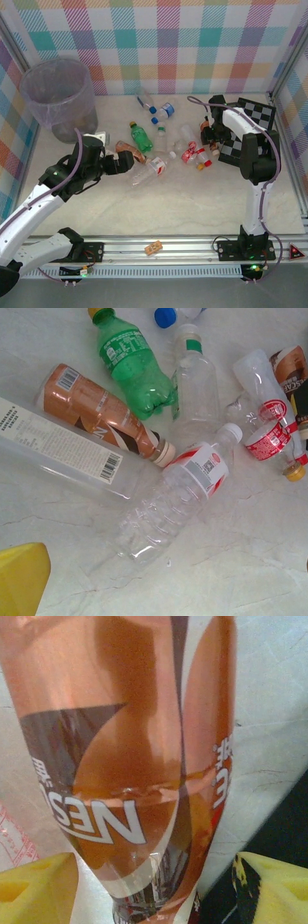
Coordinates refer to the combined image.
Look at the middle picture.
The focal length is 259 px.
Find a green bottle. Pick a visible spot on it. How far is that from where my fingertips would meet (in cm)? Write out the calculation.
Where the fingertips would meet: pixel (178, 557), depth ~ 9.3 cm
Green bottle: pixel (131, 366), depth ~ 30.8 cm
Forward = object depth - fingertip depth = 30.8 - 9.3 = 21.5 cm
Right of the fingertips ~ -5.5 cm
Down from the fingertips ~ -14.7 cm
Straight-line distance = sqrt(forward**2 + right**2 + down**2) = sqrt(21.5**2 + (-5.5)**2 + (-14.7)**2) = 26.6 cm
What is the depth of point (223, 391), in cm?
43.2
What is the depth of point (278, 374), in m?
0.458
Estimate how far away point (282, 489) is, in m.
0.427
